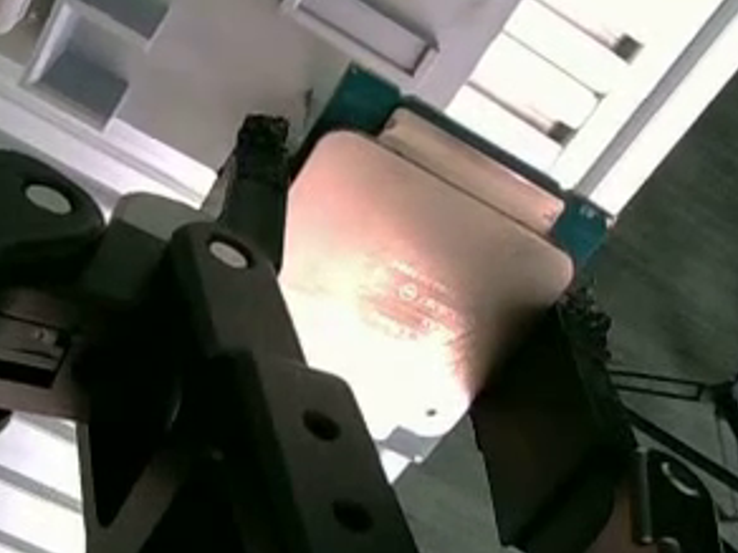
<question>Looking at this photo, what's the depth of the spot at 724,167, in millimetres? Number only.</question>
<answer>1342</answer>
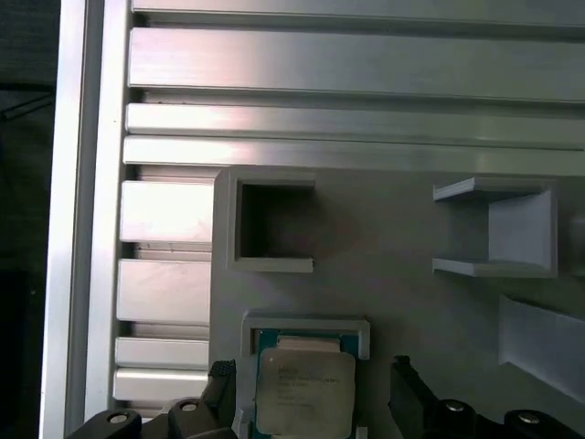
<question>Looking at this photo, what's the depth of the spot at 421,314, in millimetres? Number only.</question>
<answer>176</answer>
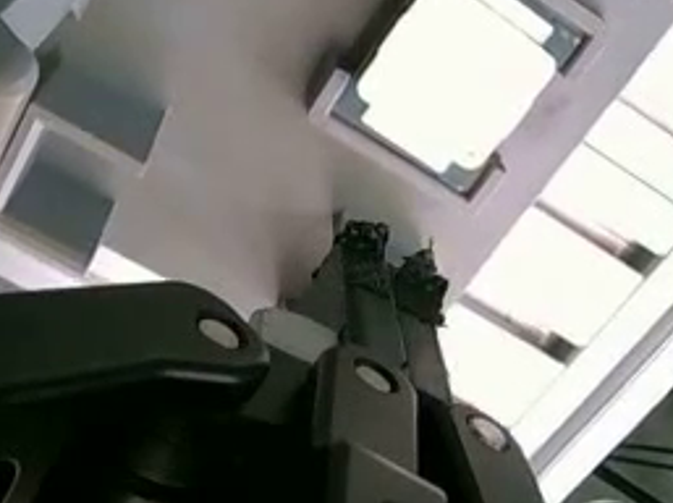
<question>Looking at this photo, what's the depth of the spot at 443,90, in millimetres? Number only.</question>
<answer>291</answer>
